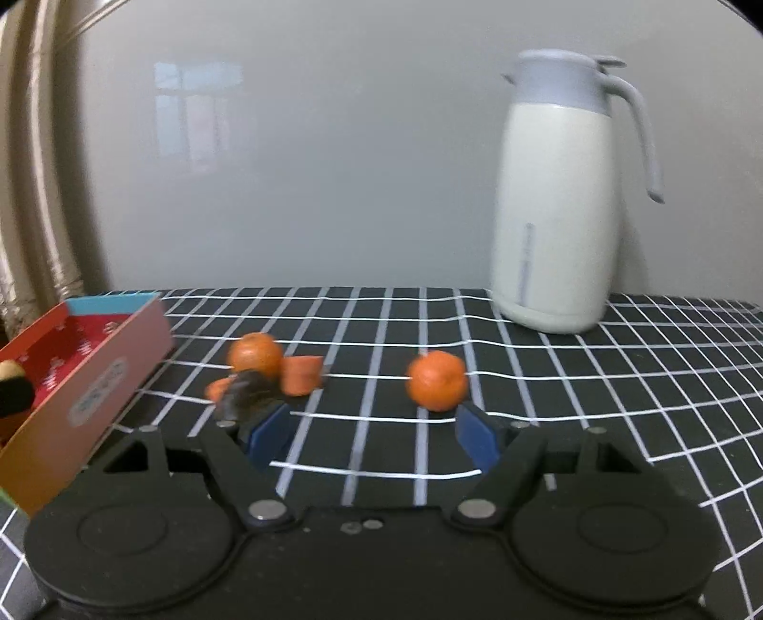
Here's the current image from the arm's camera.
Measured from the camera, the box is 301 millimeters away.
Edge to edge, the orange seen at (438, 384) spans 39 millimeters.
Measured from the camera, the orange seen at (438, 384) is 215 millimeters away.
